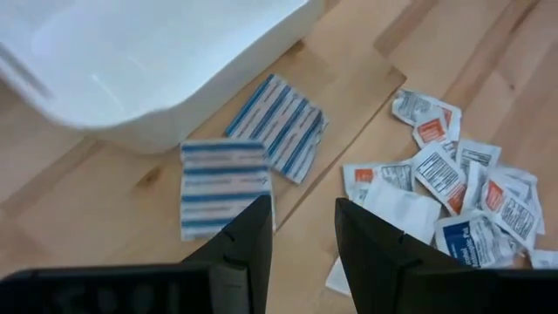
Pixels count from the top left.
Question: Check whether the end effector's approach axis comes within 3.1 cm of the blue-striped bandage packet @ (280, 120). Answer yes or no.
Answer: Yes.

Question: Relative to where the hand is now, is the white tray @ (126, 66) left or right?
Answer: Left.

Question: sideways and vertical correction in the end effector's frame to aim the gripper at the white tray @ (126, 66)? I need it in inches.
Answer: 4.6 in left / 2.0 in up.

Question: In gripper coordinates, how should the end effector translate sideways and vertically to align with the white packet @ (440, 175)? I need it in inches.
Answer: 4.5 in right / 1.2 in down.

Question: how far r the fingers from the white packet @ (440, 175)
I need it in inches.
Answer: 6.2 in.

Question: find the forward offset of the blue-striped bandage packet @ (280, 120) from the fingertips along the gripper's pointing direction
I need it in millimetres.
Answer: 110 mm.

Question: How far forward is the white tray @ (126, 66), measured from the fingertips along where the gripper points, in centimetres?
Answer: 10.9 cm.

